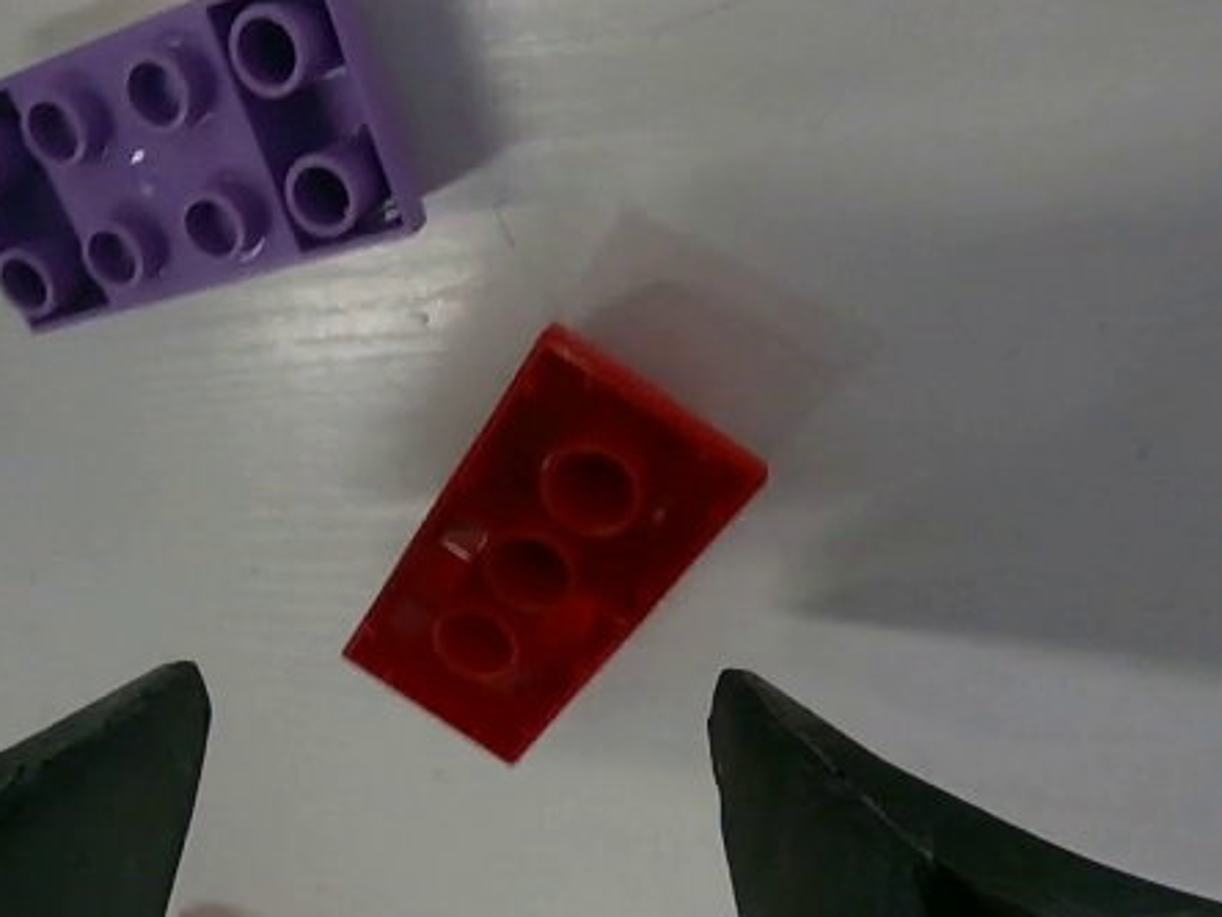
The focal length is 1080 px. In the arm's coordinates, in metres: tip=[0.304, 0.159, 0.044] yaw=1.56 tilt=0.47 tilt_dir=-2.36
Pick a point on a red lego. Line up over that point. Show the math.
Red lego: pixel (554, 538)
Spot straight below the gripper: (477, 655)
Gap right in the picture: about 0.011 m
Gap up in the picture: about 0.021 m
Picture right, in the arm's axes = (cos(yaw), sin(yaw)) = (cos(1.56), sin(1.56)) = (0.011, 1.000)
Picture up, in the arm's axes = (-sin(yaw), cos(yaw)) = (-1.000, 0.011)
Move = gap right * picture right + gap up * picture up = 0.011 * (0.011, 1.000) + 0.021 * (-1.000, 0.011) = (-0.021, 0.011) m
Goal = tip + move = (0.304, 0.159) + (-0.021, 0.011) = (0.283, 0.170) m
Distance to move = sqrt((-0.021)^2 + 0.011^2) = 0.024 m
Already lined up (within 0.02 m)? 0.024 >= 0.02, so no
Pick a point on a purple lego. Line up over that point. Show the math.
Purple lego: pixel (172, 136)
Spot straight below the gripper: (477, 655)
Gap right in the picture: about -0.039 m
Gap up in the picture: about 0.070 m
Picture right, in the arm's axes = (cos(yaw), sin(yaw)) = (cos(1.56), sin(1.56)) = (0.011, 1.000)
Picture up, in the arm's axes = (-sin(yaw), cos(yaw)) = (-1.000, 0.011)
Move = gap right * picture right + gap up * picture up = -0.039 * (0.011, 1.000) + 0.070 * (-1.000, 0.011) = (-0.070, -0.038) m
Goal = tip + move = (0.304, 0.159) + (-0.070, -0.038) = (0.234, 0.121) m
Distance to move = sqrt((-0.070)^2 + (-0.038)^2) = 0.080 m
Already lined up (within 0.02 m)? 0.080 >= 0.02, so no
